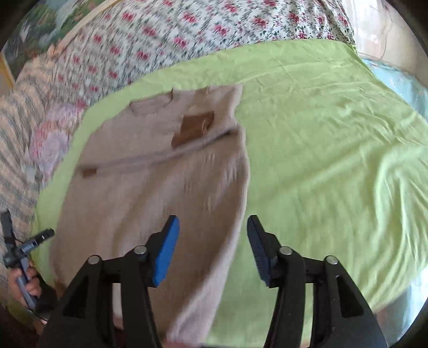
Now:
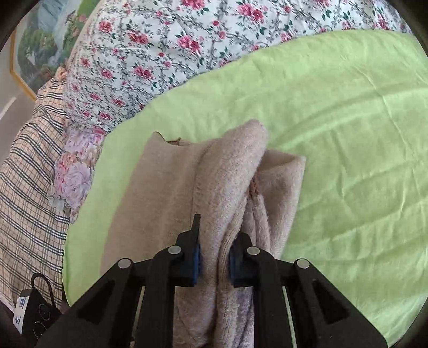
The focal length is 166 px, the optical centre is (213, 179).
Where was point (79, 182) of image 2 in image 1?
[57, 148]
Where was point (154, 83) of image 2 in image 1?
[148, 64]
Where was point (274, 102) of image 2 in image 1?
[228, 72]
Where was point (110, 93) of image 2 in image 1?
[110, 67]
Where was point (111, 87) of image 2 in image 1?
[114, 62]
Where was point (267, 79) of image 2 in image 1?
[225, 64]
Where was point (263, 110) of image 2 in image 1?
[223, 75]
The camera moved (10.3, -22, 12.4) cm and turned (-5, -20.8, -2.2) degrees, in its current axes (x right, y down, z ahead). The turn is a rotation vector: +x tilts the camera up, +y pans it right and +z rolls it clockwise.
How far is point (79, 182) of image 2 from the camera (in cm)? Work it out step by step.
Same point in image 1: (57, 148)
Lens distortion: too large to triangulate
Depth by eye ≈ 53.8 cm
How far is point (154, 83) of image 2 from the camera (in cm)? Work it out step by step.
Same point in image 1: (148, 64)
Lens distortion: too large to triangulate
Depth by eye ≈ 35.4 cm
